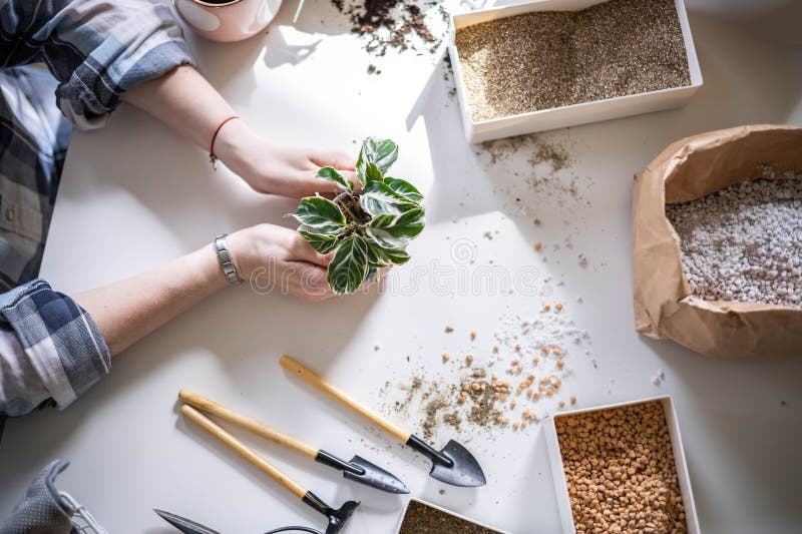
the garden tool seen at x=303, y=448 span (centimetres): 23.3
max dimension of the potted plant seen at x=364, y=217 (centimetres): 13.3
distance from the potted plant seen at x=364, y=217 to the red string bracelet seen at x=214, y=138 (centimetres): 19.1
